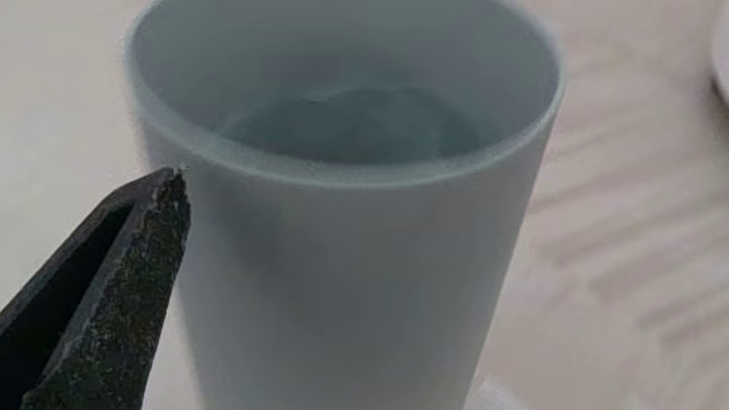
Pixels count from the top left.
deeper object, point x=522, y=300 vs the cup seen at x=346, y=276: point x=522, y=300
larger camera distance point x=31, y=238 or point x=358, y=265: point x=31, y=238
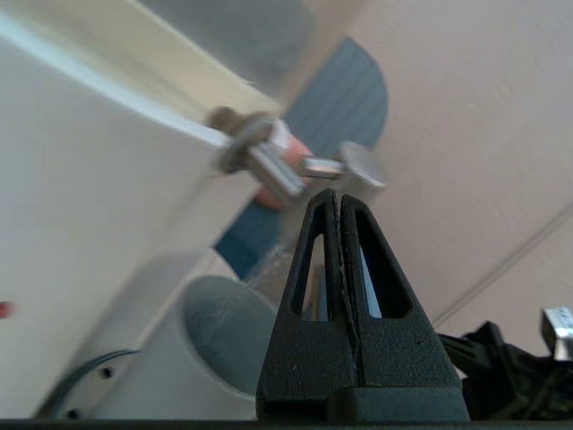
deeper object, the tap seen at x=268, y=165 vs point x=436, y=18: point x=436, y=18
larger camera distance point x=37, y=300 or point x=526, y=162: point x=526, y=162
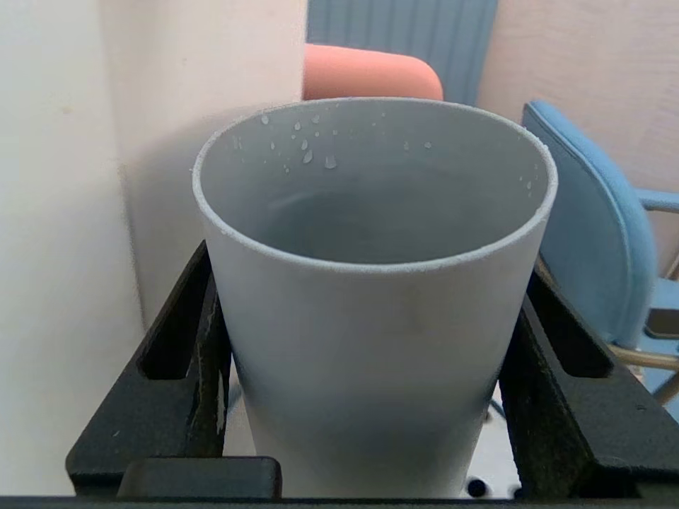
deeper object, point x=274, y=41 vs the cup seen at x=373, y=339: point x=274, y=41
